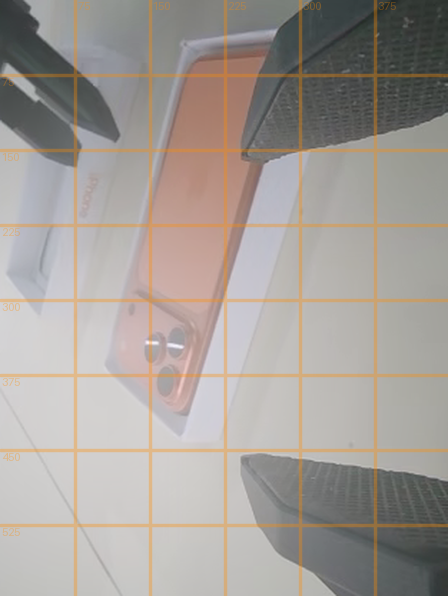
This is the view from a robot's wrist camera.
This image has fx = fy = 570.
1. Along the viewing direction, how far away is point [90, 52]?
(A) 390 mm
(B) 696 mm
(A)
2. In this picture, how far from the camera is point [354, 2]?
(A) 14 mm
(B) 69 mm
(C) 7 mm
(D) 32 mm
(B)
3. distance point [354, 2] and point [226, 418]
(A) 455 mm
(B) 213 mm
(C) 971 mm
(B)
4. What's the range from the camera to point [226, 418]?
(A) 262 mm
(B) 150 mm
(A)
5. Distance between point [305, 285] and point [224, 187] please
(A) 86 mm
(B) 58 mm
(B)
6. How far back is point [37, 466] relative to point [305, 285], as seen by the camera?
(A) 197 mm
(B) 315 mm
(A)
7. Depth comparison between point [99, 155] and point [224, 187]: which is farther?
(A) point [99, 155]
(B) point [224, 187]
(A)
